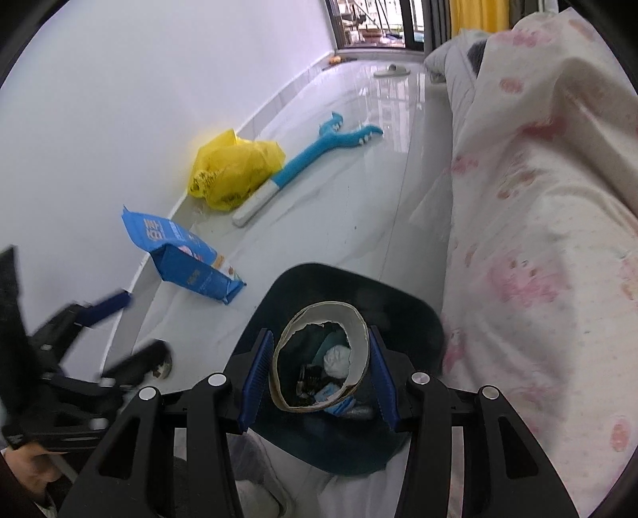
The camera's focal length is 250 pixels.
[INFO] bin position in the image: (399,303)
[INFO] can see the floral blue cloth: N
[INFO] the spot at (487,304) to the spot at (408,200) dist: 564 mm
